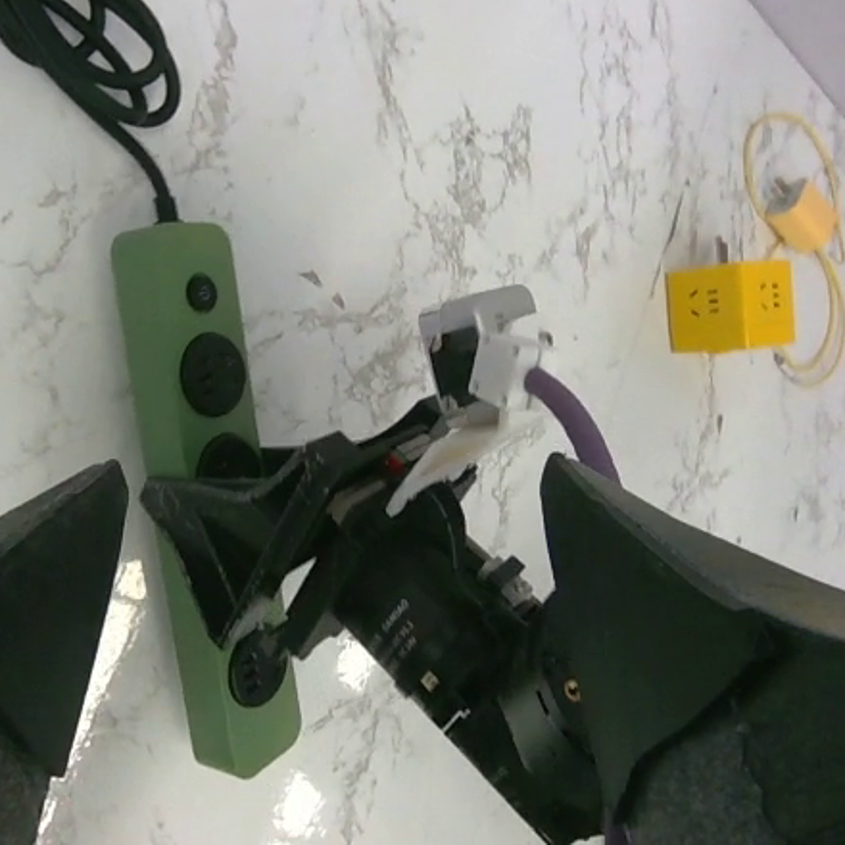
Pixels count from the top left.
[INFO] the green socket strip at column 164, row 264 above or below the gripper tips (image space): Above.
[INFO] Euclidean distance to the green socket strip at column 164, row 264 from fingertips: 19.6 cm.
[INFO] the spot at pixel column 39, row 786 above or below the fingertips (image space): Below.
